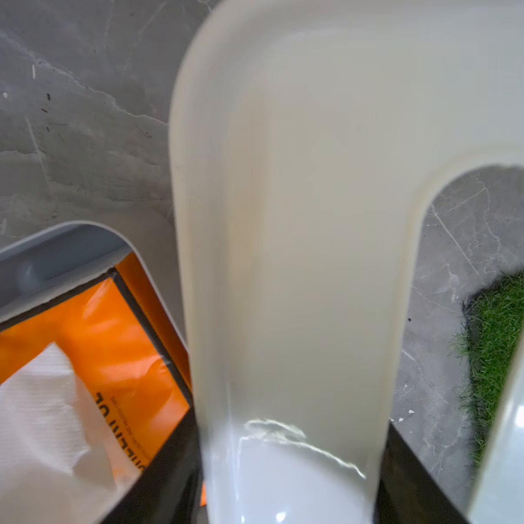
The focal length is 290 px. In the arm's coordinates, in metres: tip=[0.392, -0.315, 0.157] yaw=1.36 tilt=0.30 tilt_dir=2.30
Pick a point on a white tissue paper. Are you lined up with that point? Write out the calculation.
White tissue paper: at (32, 463)
Going straight down, the gripper lands at: (246, 276)
Gap right in the picture ≈ -0.104 m
Gap up in the picture ≈ -0.042 m
Picture right, in the arm's axes = (cos(yaw), sin(yaw)) = (cos(1.36), sin(1.36)) = (0.209, 0.978)
Picture up, in the arm's axes = (-sin(yaw), cos(yaw)) = (-0.978, 0.209)
Move = gap right * picture right + gap up * picture up = -0.104 * (0.209, 0.978) + (-0.042) * (-0.978, 0.209) = (0.019, -0.110) m
New position = tip + move = (0.392, -0.315) + (0.019, -0.110) = (0.411, -0.425) m
Length of the move = sqrt(0.019^2 + (-0.110)^2) = 0.112 m
Lined up (within 0.02 m)? 0.112 >= 0.02, so no
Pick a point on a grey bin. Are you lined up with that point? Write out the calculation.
Grey bin: at (84, 243)
Going straight down, the gripper lands at: (246, 276)
Gap right in the picture ≈ -0.118 m
Gap up in the picture ≈ 0.031 m
Picture right, in the arm's axes = (cos(yaw), sin(yaw)) = (cos(1.36), sin(1.36)) = (0.209, 0.978)
Picture up, in the arm's axes = (-sin(yaw), cos(yaw)) = (-0.978, 0.209)
Move = gap right * picture right + gap up * picture up = -0.118 * (0.209, 0.978) + 0.031 * (-0.978, 0.209) = (-0.055, -0.109) m
New position = tip + move = (0.392, -0.315) + (-0.055, -0.109) = (0.337, -0.424) m
Length of the move = sqrt((-0.055)^2 + (-0.109)^2) = 0.122 m
Lined up (within 0.02 m)? 0.122 >= 0.02, so no
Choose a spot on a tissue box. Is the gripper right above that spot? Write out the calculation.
Tissue box: at (96, 310)
Going straight down, the gripper lands at: (246, 276)
Gap right in the picture ≈ -0.080 m
Gap up in the picture ≈ 0.014 m, ignoring height (the point only appears below the landing spot because of the viewpoint)
Picture right, in the arm's axes = (cos(yaw), sin(yaw)) = (cos(1.36), sin(1.36)) = (0.209, 0.978)
Picture up, in the arm's axes = (-sin(yaw), cos(yaw)) = (-0.978, 0.209)
Move = gap right * picture right + gap up * picture up = -0.080 * (0.209, 0.978) + 0.014 * (-0.978, 0.209) = (-0.030, -0.075) m
New position = tip + move = (0.392, -0.315) + (-0.030, -0.075) = (0.362, -0.390) m
Length of the move = sqrt((-0.030)^2 + (-0.075)^2) = 0.081 m
Lined up (within 0.02 m)? 0.081 >= 0.02, so no
